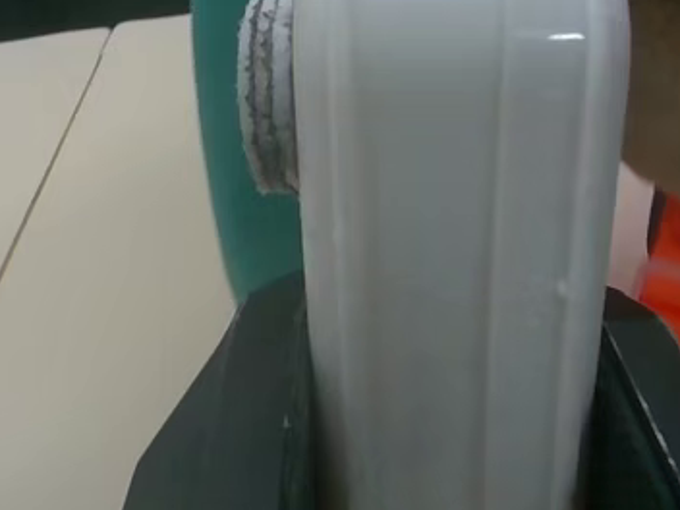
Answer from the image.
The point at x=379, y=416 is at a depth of 0.068 m.
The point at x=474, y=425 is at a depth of 0.067 m.
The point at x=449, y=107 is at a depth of 0.062 m.
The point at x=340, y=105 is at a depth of 0.063 m.
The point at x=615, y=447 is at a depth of 0.064 m.
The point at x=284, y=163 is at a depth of 0.070 m.
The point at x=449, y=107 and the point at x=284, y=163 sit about 0.017 m from each other.
